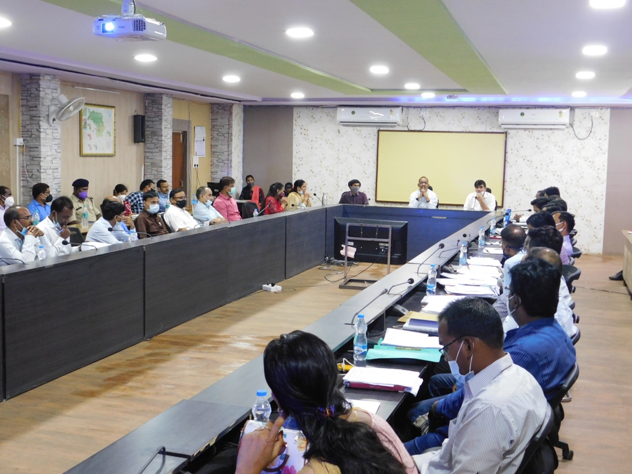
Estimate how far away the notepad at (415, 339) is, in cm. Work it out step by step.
Opposite edges: (382, 340), (441, 347)
Physical span ≈ 29.0 cm
Apparent span = √((441 − 382)² + (347 − 340)²) = 59 px
Focal length ≈ 820 px
Distance from the camera = focal length × physical span / apparent span = 820 × 29.0 / 59 = 403.1 cm
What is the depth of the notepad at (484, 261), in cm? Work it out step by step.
Opposite edges: (467, 260), (500, 262)
Physical span ≈ 28.1 cm
Apparent span = √((500 − 467)² + (262 − 260)²) = 33 px
Distance from the camera = focal length × physical span / apparent span = 820 × 28.1 / 33 = 698.2 cm
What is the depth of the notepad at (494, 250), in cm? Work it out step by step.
Opposite edges: (483, 250), (502, 251)
Physical span ≈ 19.1 cm
Apparent span = √((502 − 483)² + (251 − 250)²) = 19 px
Distance from the camera = focal length × physical span / apparent span = 820 × 19.1 / 19 = 824.3 cm
